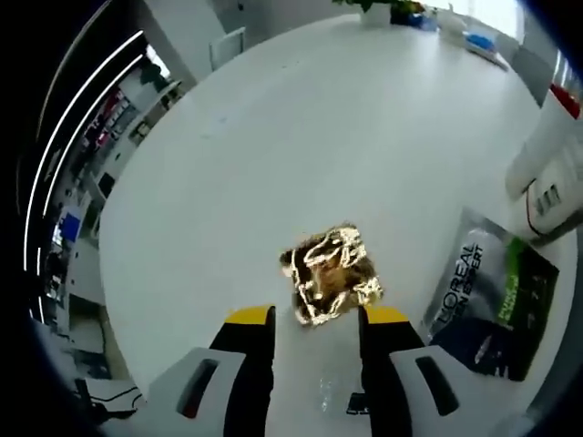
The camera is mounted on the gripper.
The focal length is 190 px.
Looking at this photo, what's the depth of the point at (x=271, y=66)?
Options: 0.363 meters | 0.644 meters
0.363 meters
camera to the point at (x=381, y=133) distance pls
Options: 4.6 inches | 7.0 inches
7.0 inches
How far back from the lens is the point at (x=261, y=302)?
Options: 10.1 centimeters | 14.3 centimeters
14.3 centimeters
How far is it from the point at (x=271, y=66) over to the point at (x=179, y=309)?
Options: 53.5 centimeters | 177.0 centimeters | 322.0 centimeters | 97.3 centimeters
53.5 centimeters
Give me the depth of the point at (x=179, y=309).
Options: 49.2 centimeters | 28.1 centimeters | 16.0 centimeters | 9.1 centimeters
16.0 centimeters
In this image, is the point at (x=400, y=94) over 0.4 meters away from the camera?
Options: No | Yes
No
